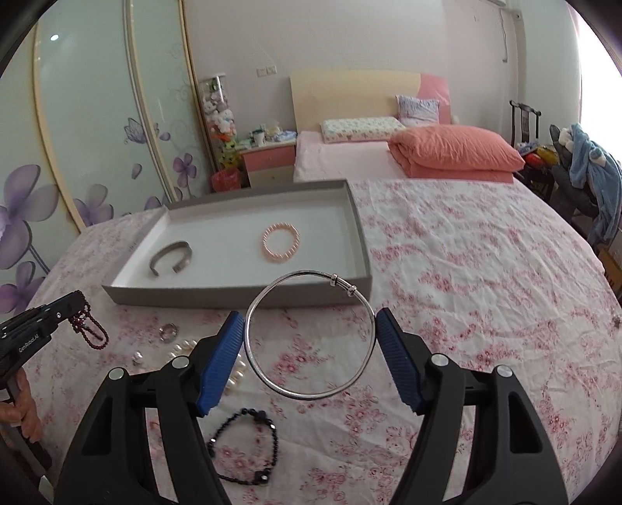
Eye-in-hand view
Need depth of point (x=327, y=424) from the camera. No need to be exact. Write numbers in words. fourteen centimetres
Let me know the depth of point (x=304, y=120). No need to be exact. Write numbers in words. one hundred ninety centimetres
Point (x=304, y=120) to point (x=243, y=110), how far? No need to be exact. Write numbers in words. fifty-nine centimetres
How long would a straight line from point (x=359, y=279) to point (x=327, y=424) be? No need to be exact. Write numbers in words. twelve centimetres
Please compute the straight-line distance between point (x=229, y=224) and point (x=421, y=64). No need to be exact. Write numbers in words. two hundred forty centimetres
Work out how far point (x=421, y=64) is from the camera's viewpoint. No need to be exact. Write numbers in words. one hundred fifty-five centimetres
